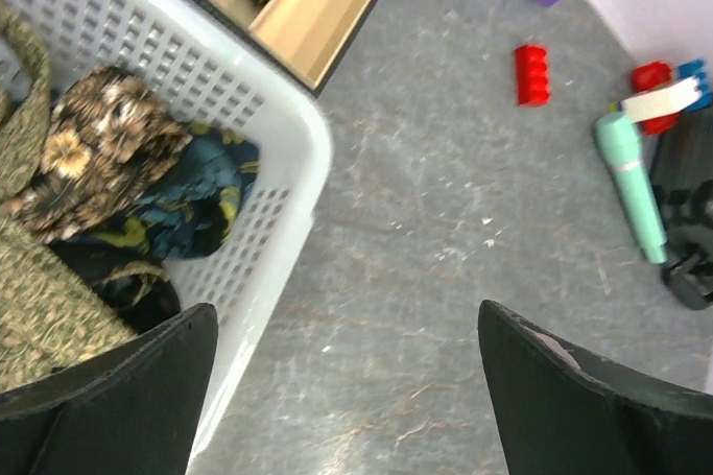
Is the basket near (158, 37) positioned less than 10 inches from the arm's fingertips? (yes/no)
yes

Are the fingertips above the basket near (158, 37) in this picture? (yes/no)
no

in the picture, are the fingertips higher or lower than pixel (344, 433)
higher

